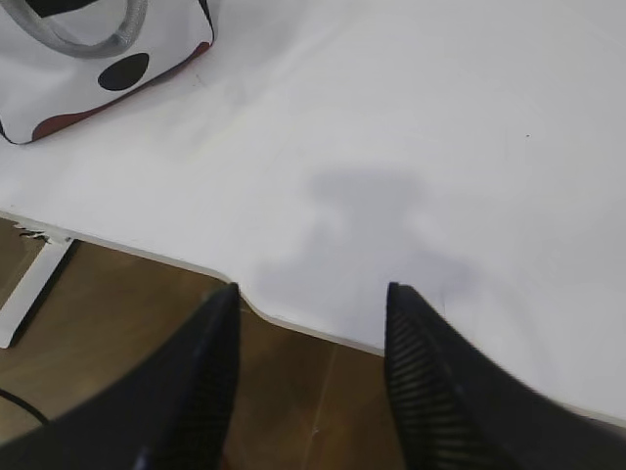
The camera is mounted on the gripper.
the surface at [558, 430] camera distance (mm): 64
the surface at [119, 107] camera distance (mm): 493
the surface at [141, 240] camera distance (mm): 416
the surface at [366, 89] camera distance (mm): 510
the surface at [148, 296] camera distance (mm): 1217
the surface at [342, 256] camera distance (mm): 409
